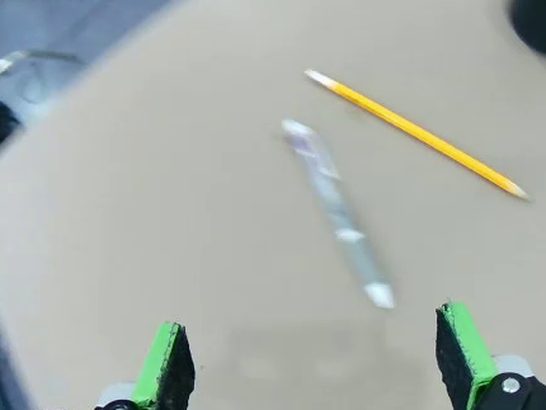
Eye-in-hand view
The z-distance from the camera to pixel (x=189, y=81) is 36 cm.
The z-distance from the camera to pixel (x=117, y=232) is 35 cm.
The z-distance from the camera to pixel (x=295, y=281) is 31 cm.
